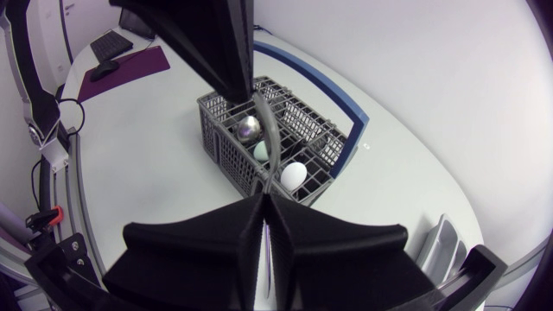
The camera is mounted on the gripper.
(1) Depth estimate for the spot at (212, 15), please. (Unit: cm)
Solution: 6.1 cm
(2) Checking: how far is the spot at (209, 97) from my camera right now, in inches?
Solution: 11.5 in
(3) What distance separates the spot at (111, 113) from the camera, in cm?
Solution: 38.5 cm
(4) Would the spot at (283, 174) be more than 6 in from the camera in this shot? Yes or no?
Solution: yes
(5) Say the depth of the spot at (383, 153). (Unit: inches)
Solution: 18.2 in
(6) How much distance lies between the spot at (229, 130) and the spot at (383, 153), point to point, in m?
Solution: 0.414 m
